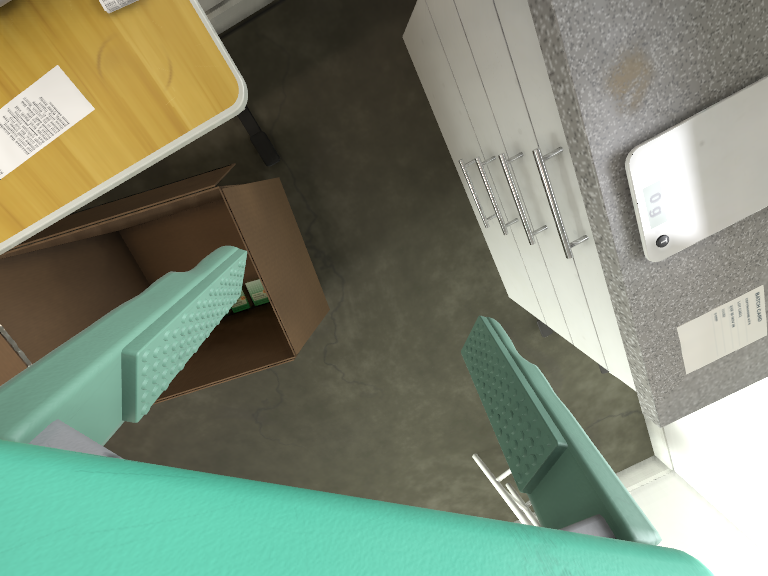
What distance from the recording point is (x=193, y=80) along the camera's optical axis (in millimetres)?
388

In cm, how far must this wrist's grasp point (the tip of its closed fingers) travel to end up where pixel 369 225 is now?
109.4

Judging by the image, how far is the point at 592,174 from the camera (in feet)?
1.42

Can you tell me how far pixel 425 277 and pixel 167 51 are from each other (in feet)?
3.43

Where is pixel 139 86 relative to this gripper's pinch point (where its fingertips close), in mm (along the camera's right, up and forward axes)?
(-281, 247, 238)

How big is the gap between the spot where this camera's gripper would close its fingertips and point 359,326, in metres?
1.21

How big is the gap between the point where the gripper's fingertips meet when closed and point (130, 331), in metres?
0.09

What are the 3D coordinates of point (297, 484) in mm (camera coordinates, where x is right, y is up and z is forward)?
(-423, -962, 1583)

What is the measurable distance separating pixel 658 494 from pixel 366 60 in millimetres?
2397

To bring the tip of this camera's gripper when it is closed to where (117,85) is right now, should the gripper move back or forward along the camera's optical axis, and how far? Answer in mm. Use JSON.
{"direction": "forward", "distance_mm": 235}

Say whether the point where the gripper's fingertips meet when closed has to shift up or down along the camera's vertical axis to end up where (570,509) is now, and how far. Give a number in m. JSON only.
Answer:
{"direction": "down", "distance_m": 0.048}

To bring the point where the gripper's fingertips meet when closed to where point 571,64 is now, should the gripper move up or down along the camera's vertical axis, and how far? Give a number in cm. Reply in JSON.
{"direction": "up", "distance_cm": 27.2}

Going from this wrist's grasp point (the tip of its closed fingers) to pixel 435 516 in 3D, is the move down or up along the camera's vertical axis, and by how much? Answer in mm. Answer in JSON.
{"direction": "down", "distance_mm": 24}

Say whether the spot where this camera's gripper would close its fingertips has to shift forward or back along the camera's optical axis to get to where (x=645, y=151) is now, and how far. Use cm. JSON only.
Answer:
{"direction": "forward", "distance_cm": 26.2}

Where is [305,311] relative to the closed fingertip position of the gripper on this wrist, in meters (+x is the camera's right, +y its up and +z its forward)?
(-0.202, -0.055, 0.725)

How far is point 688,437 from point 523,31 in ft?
6.02

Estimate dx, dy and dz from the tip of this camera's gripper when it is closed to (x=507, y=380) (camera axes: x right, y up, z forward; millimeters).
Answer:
(54, -25, -29)

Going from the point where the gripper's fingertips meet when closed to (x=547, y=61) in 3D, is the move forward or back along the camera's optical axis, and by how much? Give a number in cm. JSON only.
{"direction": "forward", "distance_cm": 26.1}

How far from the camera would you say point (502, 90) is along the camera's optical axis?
583 mm

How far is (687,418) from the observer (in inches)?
54.30
